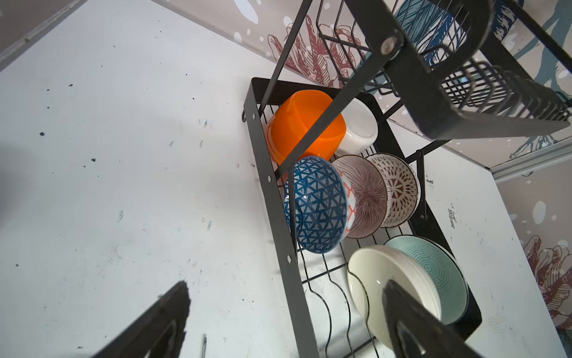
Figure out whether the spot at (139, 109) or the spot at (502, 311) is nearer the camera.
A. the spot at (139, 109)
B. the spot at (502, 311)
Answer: A
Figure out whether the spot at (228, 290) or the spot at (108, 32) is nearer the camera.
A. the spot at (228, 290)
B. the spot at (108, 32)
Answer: A
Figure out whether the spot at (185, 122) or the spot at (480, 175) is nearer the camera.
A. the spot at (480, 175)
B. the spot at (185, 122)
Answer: B
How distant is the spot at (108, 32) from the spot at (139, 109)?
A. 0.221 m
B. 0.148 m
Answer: B
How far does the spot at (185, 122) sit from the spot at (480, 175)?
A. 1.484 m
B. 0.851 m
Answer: B
